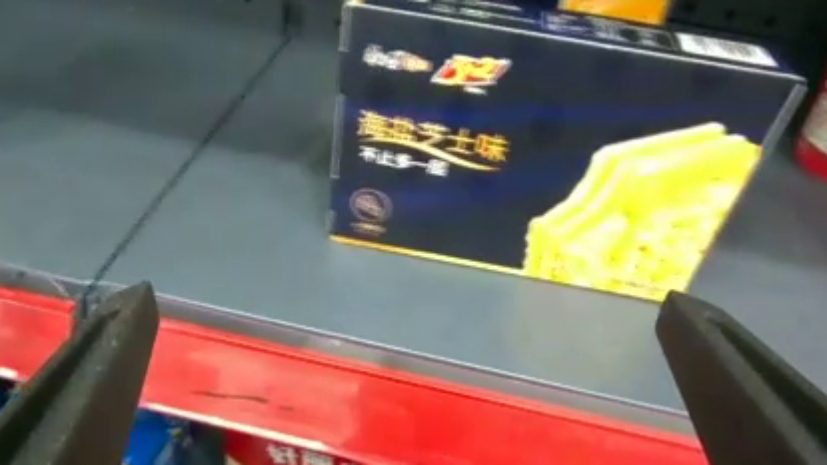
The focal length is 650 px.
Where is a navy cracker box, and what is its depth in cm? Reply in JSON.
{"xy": [554, 136], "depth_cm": 26.7}
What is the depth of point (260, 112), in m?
0.389
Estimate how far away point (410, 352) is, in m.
0.261
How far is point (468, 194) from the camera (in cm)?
29.0
